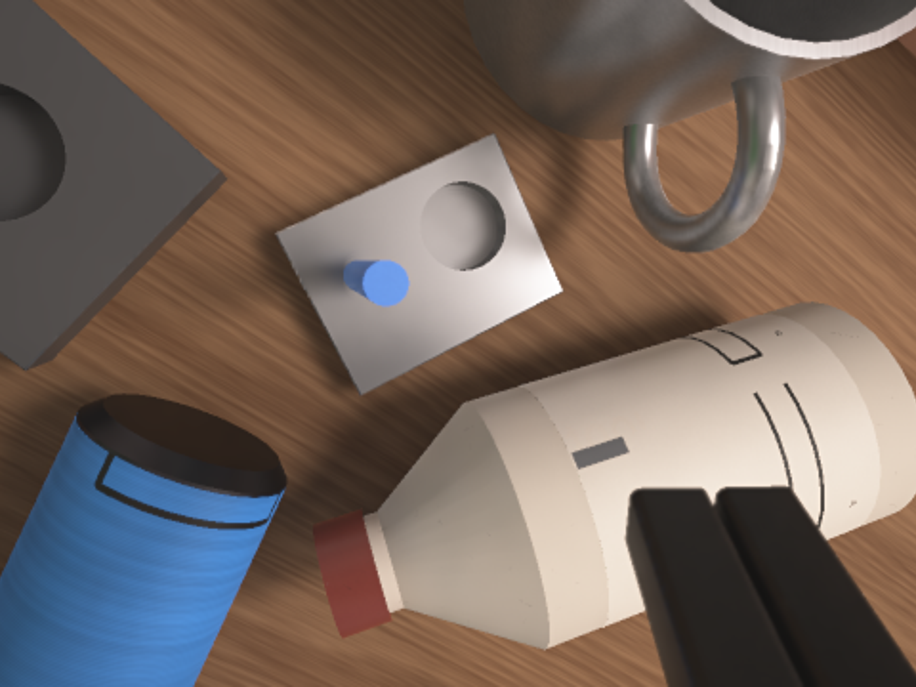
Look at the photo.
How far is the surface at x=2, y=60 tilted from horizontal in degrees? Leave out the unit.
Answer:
0
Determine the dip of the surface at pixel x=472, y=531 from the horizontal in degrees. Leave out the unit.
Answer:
41
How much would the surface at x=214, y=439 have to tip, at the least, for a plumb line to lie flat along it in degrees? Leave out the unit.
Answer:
0
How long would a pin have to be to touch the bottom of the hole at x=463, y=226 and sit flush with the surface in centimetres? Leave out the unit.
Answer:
1
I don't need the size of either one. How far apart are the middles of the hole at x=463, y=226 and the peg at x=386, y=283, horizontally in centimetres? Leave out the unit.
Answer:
3
